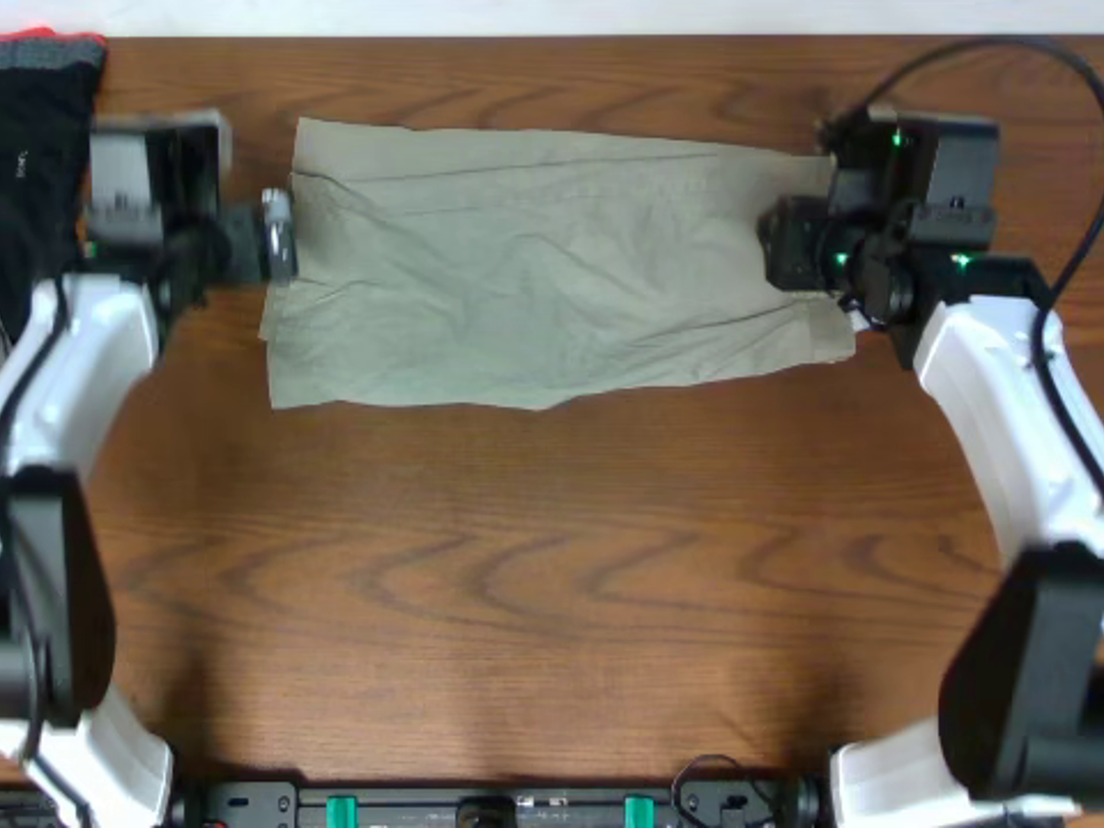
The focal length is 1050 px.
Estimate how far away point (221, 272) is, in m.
0.807
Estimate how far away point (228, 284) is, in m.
0.809
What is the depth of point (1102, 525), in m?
0.454
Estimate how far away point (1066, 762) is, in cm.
45.2
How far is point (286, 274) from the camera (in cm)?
81.8
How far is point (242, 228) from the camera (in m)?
0.791
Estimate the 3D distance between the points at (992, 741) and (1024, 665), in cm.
4.4
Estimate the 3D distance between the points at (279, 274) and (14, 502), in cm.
39.9
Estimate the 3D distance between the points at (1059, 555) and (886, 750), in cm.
23.1
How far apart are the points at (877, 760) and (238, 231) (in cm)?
56.3
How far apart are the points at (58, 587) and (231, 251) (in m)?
0.396
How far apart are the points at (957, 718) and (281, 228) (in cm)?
55.6
